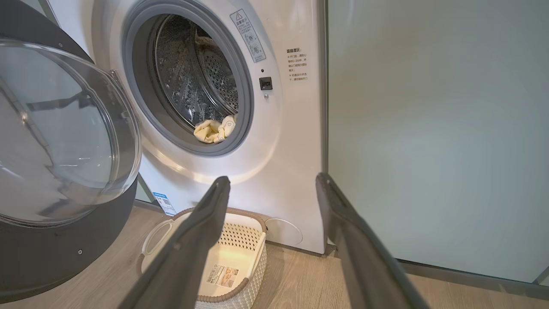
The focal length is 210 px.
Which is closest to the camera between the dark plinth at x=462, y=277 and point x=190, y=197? the dark plinth at x=462, y=277
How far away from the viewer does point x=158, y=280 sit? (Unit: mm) 55 mm
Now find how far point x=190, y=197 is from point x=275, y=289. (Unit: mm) 358 mm
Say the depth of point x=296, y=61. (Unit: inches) 12.3 in
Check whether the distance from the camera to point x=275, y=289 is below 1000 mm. yes
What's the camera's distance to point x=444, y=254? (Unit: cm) 42.0 cm
